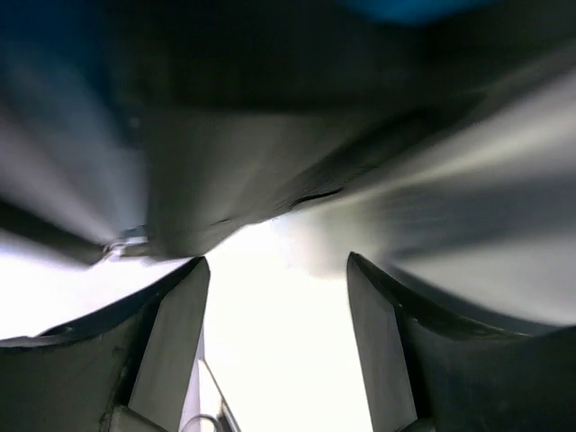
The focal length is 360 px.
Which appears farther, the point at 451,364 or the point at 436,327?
the point at 436,327

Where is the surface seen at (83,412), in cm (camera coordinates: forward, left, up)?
(6.3, 3.7, -3.4)

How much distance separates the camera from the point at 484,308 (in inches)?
3.83

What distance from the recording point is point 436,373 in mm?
63

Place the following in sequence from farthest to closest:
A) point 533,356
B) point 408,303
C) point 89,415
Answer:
point 408,303, point 89,415, point 533,356

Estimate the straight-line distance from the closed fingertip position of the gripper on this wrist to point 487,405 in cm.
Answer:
10.3

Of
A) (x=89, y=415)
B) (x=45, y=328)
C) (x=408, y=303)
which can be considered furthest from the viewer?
(x=45, y=328)

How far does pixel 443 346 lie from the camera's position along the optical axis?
62mm

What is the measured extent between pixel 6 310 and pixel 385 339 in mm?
670

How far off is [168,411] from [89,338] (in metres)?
0.048

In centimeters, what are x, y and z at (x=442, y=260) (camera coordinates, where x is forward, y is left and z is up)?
(10.8, -4.7, -1.2)

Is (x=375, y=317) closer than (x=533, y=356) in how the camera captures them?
No

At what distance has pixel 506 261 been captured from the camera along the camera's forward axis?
0.297 feet

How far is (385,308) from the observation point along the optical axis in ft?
0.313

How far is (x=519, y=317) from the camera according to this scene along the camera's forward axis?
8.9 centimetres

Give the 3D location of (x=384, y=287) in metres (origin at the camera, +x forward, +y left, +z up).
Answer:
(0.108, -0.029, -0.020)

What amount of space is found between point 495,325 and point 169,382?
0.093m

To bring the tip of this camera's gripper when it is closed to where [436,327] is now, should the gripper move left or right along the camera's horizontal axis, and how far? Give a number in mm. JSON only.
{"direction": "right", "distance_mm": 37}

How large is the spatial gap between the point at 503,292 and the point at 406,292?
0.025 meters

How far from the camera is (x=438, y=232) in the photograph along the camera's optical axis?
4.27 inches

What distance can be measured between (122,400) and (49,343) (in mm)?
22

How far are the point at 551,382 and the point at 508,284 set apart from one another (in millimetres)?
57

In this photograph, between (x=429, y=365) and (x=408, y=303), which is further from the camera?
(x=408, y=303)

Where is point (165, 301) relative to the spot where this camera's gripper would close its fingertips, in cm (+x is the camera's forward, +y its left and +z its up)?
(-4.9, 3.0, -0.3)

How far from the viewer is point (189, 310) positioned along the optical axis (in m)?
0.122

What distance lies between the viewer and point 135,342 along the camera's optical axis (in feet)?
0.266

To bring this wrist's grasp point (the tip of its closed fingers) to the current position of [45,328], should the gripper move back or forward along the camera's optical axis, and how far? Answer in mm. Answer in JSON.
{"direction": "forward", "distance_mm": 426}
